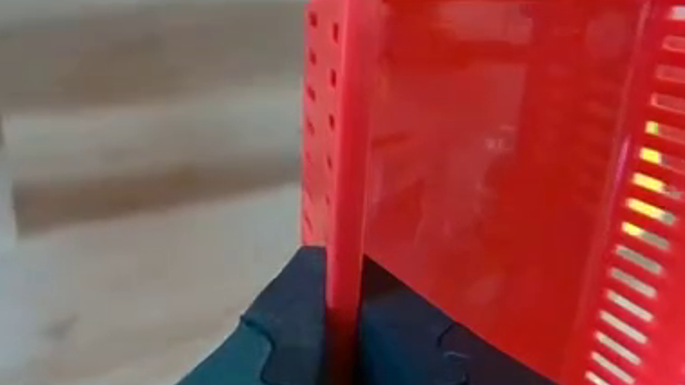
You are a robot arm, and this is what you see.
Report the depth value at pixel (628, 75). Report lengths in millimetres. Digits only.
193
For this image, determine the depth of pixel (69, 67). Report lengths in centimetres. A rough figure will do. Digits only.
21
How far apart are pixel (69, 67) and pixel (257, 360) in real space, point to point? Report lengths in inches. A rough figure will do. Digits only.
7
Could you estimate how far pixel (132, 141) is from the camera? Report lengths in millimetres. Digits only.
228
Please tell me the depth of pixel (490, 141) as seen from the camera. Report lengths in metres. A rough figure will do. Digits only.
0.18
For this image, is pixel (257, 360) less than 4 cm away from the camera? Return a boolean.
false
